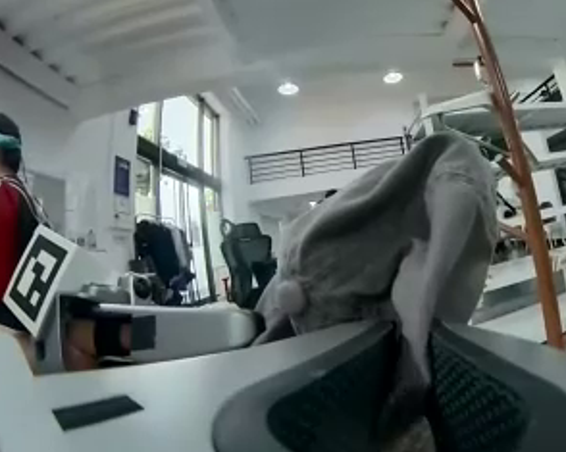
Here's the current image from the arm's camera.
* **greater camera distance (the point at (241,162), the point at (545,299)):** The point at (241,162)
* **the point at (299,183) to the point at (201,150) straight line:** 2.50 metres
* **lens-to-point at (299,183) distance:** 7.73 metres
